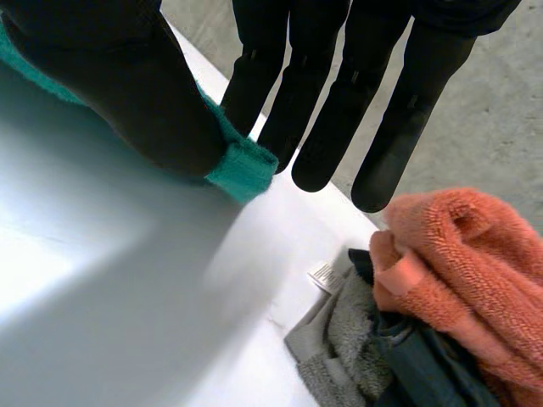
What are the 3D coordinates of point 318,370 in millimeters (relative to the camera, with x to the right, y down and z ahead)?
(34, 115, 226)

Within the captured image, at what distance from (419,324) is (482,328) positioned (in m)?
0.031

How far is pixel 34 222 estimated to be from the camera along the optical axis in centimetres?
17.8

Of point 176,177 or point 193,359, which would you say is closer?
point 193,359

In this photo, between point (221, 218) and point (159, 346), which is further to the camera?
point (221, 218)

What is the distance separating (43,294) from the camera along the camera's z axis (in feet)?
0.526

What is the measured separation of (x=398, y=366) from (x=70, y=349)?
169 millimetres

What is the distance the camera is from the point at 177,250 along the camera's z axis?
0.230 meters

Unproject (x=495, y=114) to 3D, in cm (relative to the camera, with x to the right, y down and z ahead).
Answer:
(34.9, -13.4, 51.0)

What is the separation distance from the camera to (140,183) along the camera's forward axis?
24.2 cm

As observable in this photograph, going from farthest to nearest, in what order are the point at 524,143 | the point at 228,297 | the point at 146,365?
the point at 524,143 → the point at 228,297 → the point at 146,365

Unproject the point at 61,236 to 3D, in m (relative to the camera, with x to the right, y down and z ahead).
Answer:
(-0.114, 0.020, 0.183)

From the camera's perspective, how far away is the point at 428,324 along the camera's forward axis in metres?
0.183

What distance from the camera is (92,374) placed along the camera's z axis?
153mm

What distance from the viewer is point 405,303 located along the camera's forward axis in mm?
183

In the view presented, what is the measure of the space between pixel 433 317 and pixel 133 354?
157 millimetres

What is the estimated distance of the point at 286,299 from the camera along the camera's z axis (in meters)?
0.276

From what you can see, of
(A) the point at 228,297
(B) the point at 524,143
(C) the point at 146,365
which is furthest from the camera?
(B) the point at 524,143

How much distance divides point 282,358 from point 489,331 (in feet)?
0.417

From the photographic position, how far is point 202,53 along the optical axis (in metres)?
0.597

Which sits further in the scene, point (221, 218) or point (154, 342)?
point (221, 218)

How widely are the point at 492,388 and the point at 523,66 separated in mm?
486
